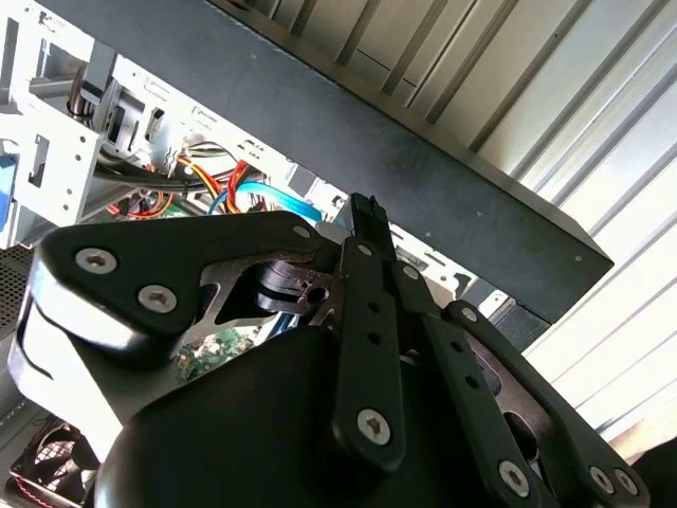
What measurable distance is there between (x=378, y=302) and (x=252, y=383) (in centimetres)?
3.7

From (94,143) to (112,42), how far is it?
51mm

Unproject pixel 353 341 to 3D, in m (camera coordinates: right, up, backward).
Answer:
(0.003, -0.017, -0.081)

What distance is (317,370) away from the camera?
0.080 m

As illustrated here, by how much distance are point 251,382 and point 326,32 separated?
295 mm

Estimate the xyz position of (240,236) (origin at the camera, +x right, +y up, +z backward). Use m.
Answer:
(-0.023, 0.004, -0.099)

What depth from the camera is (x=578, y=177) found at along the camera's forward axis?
1.046 feet

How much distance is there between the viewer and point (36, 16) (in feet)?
0.539

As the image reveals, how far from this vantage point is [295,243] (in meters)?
0.111

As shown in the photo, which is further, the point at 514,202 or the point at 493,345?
the point at 514,202

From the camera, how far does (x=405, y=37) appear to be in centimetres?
29.6

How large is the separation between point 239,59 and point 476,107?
211 mm

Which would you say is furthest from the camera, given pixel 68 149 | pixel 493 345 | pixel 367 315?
pixel 68 149

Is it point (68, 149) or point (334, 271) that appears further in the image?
point (68, 149)

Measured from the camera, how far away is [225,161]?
341 mm

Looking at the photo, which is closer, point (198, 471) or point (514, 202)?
point (198, 471)

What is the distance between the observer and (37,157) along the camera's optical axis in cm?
20.1

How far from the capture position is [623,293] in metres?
0.353

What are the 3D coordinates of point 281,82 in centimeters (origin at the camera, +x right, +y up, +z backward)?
(-2.1, 6.3, -15.5)

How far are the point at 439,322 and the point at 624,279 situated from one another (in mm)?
327

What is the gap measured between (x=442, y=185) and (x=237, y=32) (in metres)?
0.095

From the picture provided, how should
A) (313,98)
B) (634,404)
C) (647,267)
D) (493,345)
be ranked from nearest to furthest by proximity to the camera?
1. (493,345)
2. (313,98)
3. (647,267)
4. (634,404)

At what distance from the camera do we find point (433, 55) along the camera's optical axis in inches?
11.75
